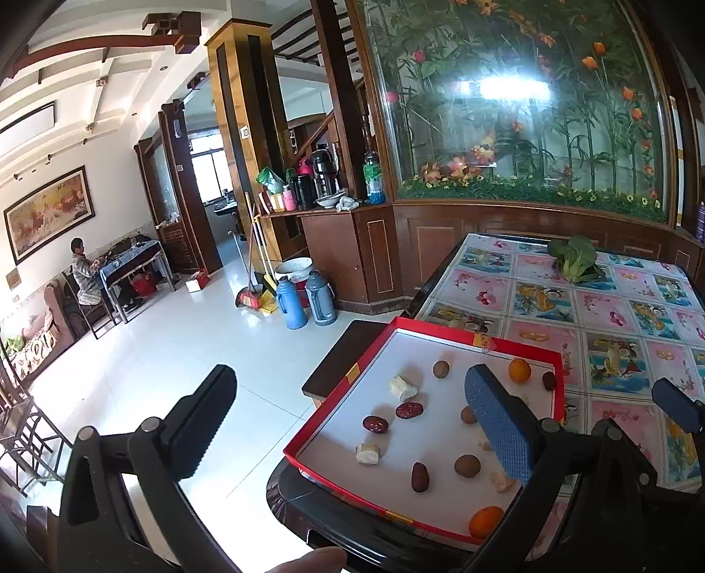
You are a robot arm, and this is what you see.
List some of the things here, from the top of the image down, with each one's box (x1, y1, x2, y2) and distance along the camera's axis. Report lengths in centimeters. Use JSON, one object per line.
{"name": "white bucket", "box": [275, 257, 314, 283], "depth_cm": 193.9}
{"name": "blue thermos", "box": [305, 270, 337, 326], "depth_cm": 171.7}
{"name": "blue thermos", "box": [277, 277, 308, 330], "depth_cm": 173.1}
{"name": "red shallow box", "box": [284, 317, 564, 544], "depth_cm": 21.3}
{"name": "orange fruit", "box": [508, 358, 531, 383], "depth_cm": 27.5}
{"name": "brown round nut", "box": [433, 361, 450, 379], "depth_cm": 31.3}
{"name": "brown round nut", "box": [542, 371, 557, 391], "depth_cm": 25.9}
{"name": "beige chunk", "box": [389, 376, 418, 402], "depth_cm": 29.1}
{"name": "brown round nut", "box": [395, 402, 423, 419], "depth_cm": 26.9}
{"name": "brown round nut", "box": [460, 406, 478, 424], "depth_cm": 24.5}
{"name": "brown round nut", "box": [362, 415, 389, 434], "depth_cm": 26.1}
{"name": "beige chunk", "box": [356, 444, 381, 465], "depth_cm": 22.8}
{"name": "brown round nut", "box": [454, 454, 481, 478], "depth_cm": 19.6}
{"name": "brown round nut", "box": [411, 462, 430, 493], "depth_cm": 20.0}
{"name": "beige chunk", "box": [490, 471, 516, 493], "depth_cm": 17.1}

